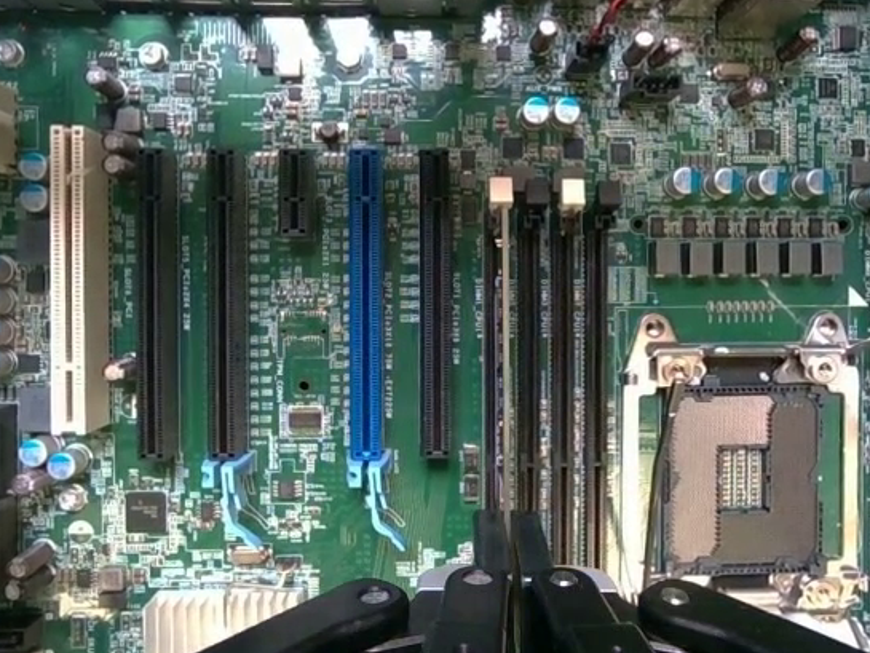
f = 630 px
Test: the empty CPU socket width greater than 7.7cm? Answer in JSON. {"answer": false}
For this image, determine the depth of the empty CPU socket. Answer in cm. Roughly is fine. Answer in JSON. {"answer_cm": 19}
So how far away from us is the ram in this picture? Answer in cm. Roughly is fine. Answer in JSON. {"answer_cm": 19}
